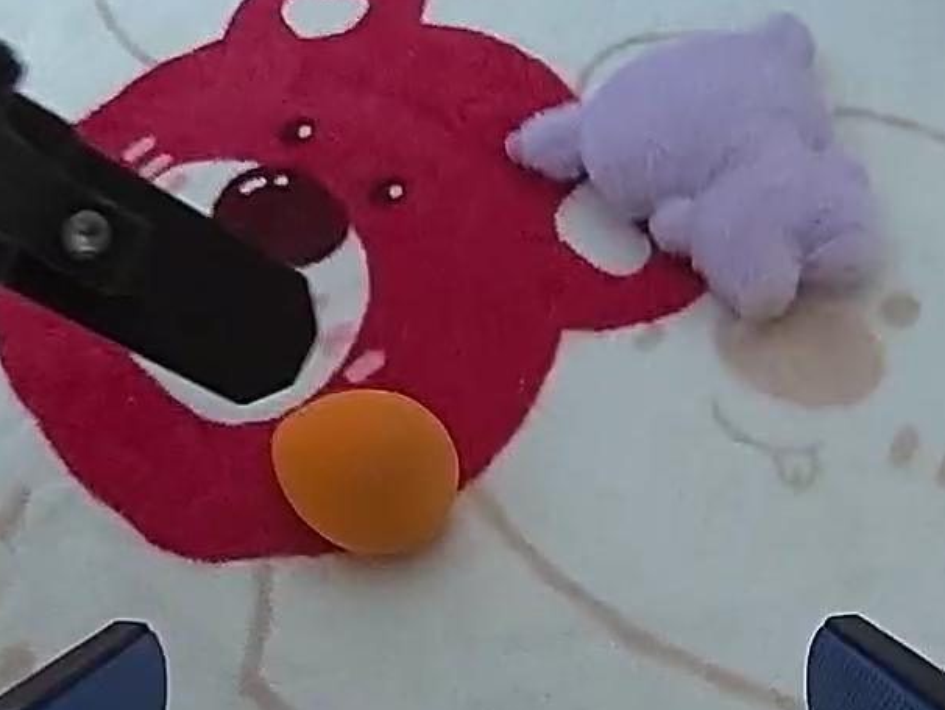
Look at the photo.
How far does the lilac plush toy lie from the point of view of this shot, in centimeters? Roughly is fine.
32
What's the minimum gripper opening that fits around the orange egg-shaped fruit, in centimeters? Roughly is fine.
4
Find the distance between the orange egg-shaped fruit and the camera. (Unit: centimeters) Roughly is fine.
27
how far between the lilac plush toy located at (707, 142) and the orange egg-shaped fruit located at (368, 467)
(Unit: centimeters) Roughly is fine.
14
